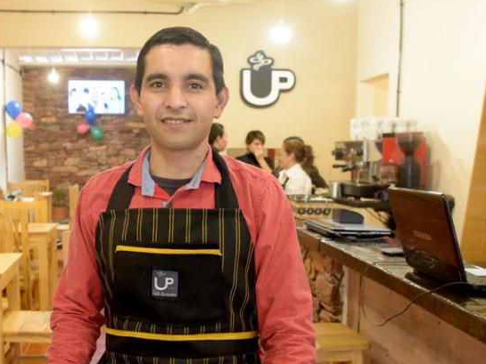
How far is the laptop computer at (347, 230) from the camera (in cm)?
258.0
